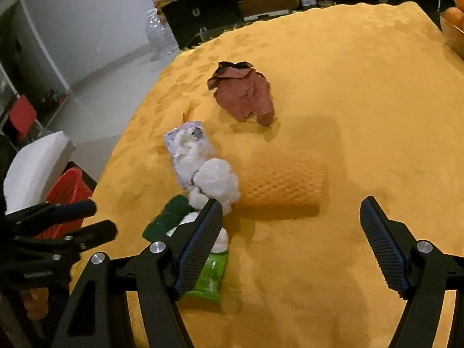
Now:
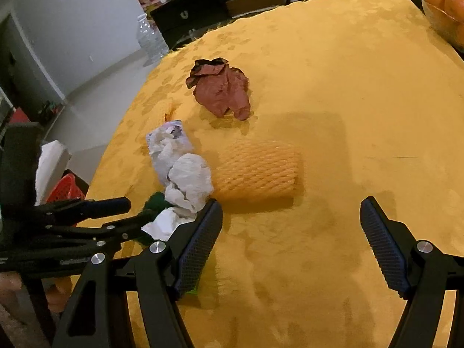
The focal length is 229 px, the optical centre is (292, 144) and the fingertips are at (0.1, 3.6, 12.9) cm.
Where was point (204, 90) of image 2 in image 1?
[226, 93]
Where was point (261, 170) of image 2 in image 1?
[288, 178]
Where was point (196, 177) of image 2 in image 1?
[223, 183]
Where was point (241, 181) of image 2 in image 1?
[268, 188]
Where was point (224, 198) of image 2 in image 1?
[248, 204]
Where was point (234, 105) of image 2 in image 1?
[258, 111]
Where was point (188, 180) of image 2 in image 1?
[215, 185]
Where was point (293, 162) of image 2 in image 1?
[319, 172]
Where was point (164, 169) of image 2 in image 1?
[188, 172]
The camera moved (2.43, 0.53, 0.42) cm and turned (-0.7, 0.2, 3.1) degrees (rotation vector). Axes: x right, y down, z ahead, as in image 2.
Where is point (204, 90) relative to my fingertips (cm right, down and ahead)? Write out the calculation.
Same point in image 1: (226, 93)
Lens distortion: too large to triangulate
Depth ~ 26.7 cm
Right of the camera ~ -11.1 cm
Down from the camera ~ -6.9 cm
From the fingertips = (right, down, depth) - fingertips = (-11.1, -6.9, 26.7) - (0.1, 3.6, 12.9) = (-11.2, -10.5, 13.8) cm
Between the fingers? no
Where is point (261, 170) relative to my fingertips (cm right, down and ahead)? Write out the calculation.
Same point in image 1: (288, 178)
Lens distortion: small
Corrected for the turn = (288, 178) rotated by (0.7, -0.2, -3.1) degrees = (289, 175)
Disparity in x = 289 - 261 = 28 px
Pixels from centre = 289 - 292 = -3 px
Depth = (focal length * move right - pixels from centre * move ahead) / disparity = (229 * 2.43 - (-3) * 0.42) / 28 = (556.47 - (-1.26)) / 28 = 557.73 / 28 = 19.9 cm
Right of the camera = (x - centre x) * depth / focal length = (261 - 292) * 19.9 / 229 = -2.7 cm
Down from the camera = (y - centre y) * depth / focal length = (170 - 144) * 19.9 / 229 = 2.3 cm
From the fingertips = (right, down, depth) - fingertips = (-2.7, 2.3, 19.9) - (0.1, 3.6, 12.9) = (-2.8, -1.3, 7.0) cm
Between the fingers? no
